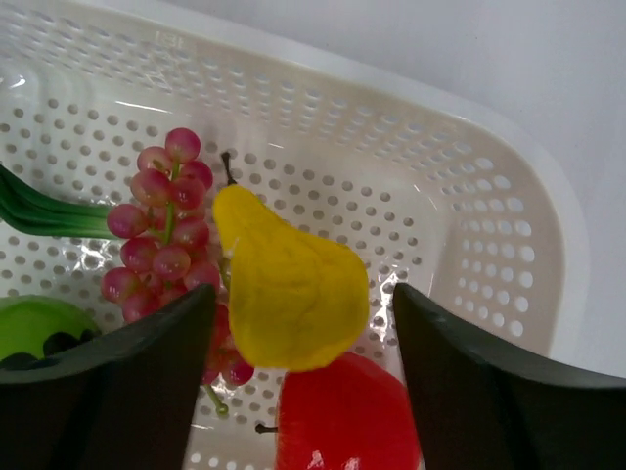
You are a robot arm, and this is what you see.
Compared with the fingertips, the red fruit at (329, 425) sits off to the side by 0.011 meters to the right.
Taken left-right from the claw, the white basket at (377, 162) is located 0.041 meters to the right.
The axial distance from the jaws to the white basket is 0.097 meters.
The red fruit at (329, 425) sits 0.175 meters from the camera.
The yellow pear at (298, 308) lies roughly 0.014 meters from the fingertips.
